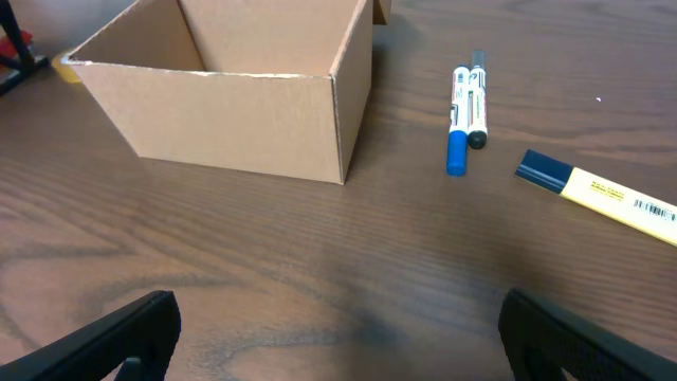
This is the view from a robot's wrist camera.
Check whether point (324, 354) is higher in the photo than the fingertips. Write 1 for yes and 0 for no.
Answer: 0.
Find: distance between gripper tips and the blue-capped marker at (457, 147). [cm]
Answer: The fingertips are 21.2 cm from the blue-capped marker at (457, 147).
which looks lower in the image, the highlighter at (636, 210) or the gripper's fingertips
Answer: The gripper's fingertips are lower in the image.
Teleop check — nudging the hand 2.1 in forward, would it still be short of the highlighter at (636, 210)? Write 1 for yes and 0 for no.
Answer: 1
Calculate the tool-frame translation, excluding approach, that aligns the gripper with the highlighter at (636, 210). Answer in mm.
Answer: The in-plane displacement from the gripper axis to the highlighter at (636, 210) amounts to 199 mm right and 35 mm down.
